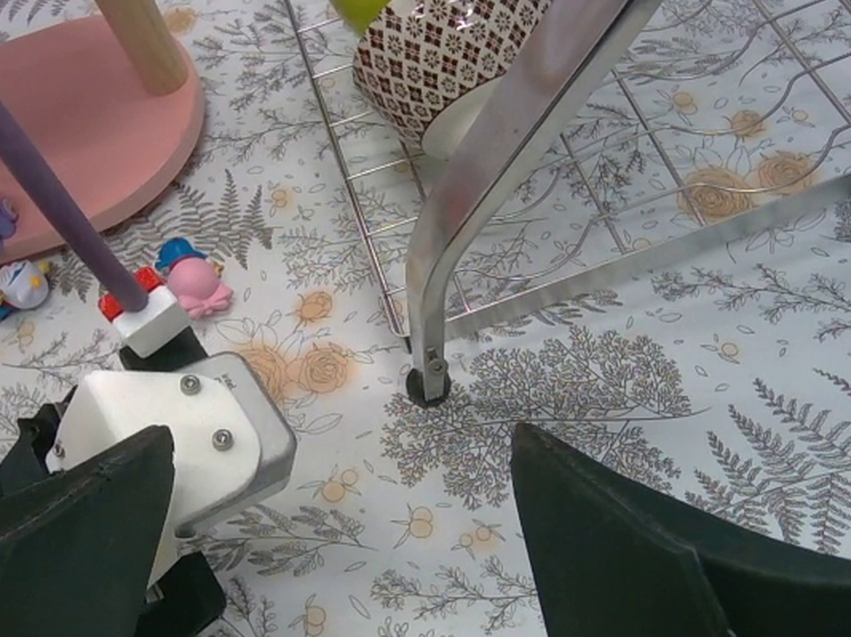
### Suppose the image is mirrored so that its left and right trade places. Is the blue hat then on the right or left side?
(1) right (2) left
1

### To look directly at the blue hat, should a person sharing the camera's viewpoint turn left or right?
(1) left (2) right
1

